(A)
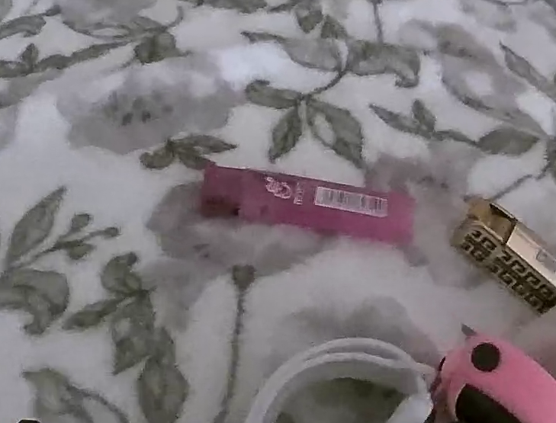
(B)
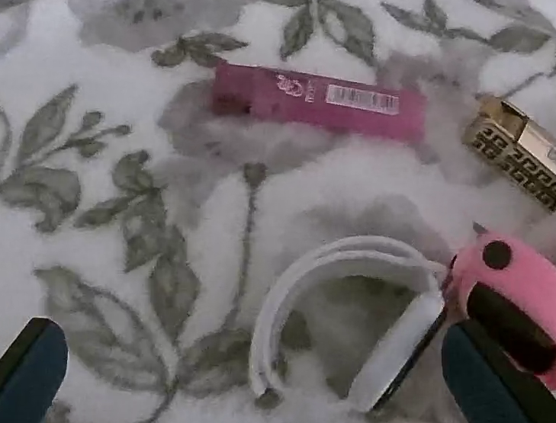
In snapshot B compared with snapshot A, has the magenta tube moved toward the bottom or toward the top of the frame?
Toward the top.
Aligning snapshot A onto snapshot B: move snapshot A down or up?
Up.
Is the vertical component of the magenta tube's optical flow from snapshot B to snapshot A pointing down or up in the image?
Down.
